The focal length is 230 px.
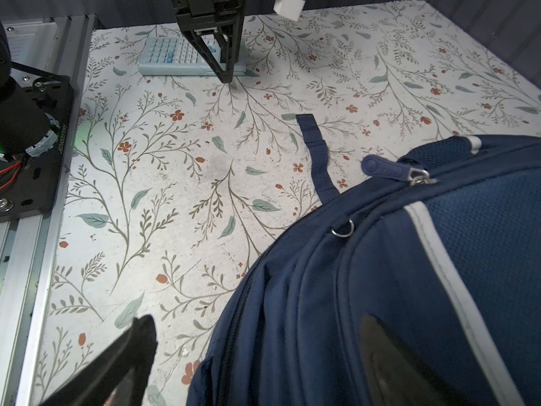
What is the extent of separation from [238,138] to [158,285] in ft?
0.603

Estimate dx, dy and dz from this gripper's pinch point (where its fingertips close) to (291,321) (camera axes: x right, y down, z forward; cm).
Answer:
(1.6, 0.6, 1.9)

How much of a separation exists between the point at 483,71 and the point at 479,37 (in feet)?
0.526

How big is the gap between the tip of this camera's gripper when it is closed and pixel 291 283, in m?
0.031

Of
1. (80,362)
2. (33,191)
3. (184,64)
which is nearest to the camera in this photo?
(80,362)

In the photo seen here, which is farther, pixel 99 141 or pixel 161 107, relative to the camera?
pixel 161 107

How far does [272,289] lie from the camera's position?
127mm

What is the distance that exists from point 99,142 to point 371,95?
15.24 inches

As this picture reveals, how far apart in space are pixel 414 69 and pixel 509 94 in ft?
0.479

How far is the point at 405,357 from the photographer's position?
0.075 m

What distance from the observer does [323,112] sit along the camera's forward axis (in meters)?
0.329

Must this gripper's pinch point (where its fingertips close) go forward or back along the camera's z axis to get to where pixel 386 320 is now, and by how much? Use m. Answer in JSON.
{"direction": "forward", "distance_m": 0.020}

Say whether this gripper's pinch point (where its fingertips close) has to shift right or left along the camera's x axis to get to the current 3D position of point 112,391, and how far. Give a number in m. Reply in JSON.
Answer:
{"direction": "left", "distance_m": 0.038}

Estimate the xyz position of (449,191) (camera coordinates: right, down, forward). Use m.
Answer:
(0.093, -0.006, 0.123)

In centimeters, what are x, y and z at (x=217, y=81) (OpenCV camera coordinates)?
(-8.2, -17.7, 34.6)

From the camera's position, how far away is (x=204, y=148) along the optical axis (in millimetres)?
282

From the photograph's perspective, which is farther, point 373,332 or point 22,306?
point 22,306

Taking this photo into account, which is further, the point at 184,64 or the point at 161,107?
the point at 184,64

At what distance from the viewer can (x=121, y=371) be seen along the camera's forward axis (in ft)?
0.216

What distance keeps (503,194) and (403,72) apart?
1.155 ft

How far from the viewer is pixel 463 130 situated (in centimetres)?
33.3

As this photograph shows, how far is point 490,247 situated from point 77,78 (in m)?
0.491

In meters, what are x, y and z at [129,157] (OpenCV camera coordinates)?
(-0.171, -0.052, 0.267)

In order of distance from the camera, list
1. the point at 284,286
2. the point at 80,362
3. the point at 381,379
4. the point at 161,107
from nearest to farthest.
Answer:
the point at 381,379, the point at 284,286, the point at 80,362, the point at 161,107

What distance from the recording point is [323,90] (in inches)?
13.90

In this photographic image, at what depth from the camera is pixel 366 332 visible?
0.098m

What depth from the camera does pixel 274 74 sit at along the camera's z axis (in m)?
0.363
